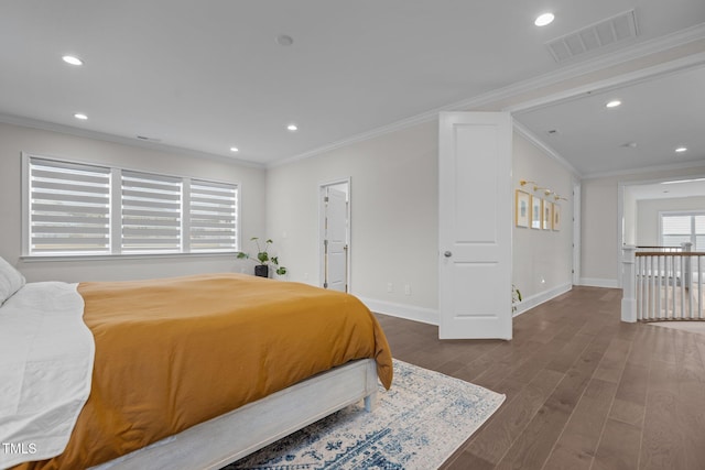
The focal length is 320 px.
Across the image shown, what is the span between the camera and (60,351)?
3.48ft

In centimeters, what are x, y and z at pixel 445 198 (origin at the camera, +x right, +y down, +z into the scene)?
(99, -39, 341)

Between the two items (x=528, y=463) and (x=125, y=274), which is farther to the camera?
(x=125, y=274)

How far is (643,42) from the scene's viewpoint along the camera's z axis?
2506 millimetres

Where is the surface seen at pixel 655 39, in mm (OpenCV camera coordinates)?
(2323, -1501, 2459)

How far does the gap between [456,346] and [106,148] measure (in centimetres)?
544

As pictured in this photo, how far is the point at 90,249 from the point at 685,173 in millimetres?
10320

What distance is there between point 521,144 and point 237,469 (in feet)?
15.8

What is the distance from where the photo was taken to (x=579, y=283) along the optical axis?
23.8 ft

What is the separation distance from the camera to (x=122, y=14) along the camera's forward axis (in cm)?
225

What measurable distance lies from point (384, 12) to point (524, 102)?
72.3 inches

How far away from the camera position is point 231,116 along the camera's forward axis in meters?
4.06

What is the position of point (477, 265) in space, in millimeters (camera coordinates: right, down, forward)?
(1315, 324, 3377)

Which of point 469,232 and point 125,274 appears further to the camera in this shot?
point 125,274

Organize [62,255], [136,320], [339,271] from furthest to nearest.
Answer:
1. [339,271]
2. [62,255]
3. [136,320]

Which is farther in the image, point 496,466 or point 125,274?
point 125,274

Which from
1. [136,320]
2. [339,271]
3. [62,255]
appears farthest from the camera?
[339,271]

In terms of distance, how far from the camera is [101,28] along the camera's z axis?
2.38 metres

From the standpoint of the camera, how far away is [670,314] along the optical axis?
4.40m

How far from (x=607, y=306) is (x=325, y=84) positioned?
5208 millimetres

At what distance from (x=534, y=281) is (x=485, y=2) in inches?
159

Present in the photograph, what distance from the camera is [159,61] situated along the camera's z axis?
2.81 meters

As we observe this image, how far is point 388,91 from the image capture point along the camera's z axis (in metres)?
3.42
